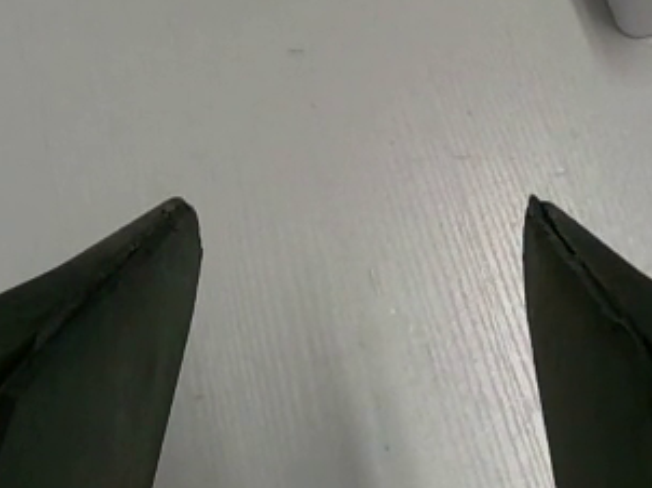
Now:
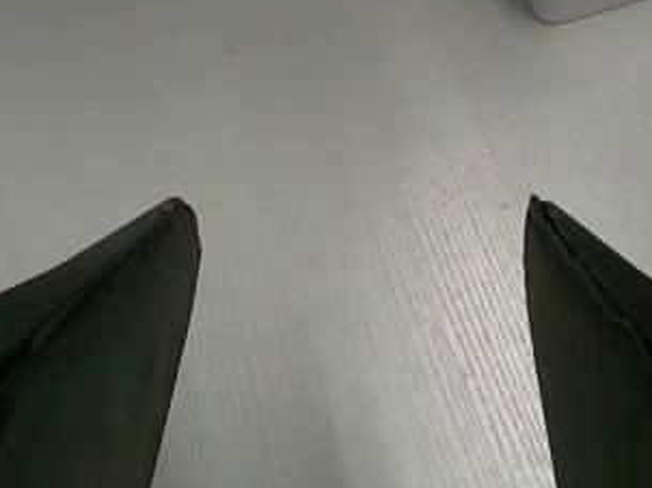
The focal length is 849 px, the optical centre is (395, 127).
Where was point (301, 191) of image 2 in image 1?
[364, 203]
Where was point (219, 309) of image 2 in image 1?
[274, 324]
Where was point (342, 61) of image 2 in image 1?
[411, 67]
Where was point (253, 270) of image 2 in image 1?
[311, 285]
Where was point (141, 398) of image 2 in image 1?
on the gripper
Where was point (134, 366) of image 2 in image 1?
on the gripper
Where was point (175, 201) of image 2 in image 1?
on the gripper
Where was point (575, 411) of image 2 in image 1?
on the gripper
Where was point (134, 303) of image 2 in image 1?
on the gripper
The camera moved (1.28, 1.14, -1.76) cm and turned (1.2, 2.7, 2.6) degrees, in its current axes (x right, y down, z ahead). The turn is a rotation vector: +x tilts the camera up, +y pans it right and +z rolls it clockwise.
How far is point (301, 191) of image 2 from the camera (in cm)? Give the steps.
Same point in image 1: (364, 203)
Lens distortion: small
With the camera's turn undone = (364, 203) rotated by (-1.2, -2.7, -2.6) degrees = (328, 223)
Disparity in y = 223 - 191 = 32 px
Pixels from centre = 223 - 127 = 96 px
Depth = (focal length * move down - pixels from centre * move ahead) / disparity = (849 * 1.14 - 96 * (-1.76)) / 32 = (967.86 - (-168.96)) / 32 = 1136.82 / 32 = 35.5 cm
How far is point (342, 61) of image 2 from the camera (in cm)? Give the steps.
Same point in image 1: (411, 67)
Lens distortion: small
With the camera's turn undone = (411, 67) rotated by (-1.2, -2.7, -2.6) degrees = (369, 85)
Disparity in x = 369 - 342 = 27 px
Pixels from centre = 369 - 395 = -26 px
Depth = (focal length * move right - pixels from centre * move ahead) / disparity = (849 * 1.28 - (-26) * (-1.76)) / 27 = (1086.72 - 45.76) / 27 = 1040.96 / 27 = 38.6 cm
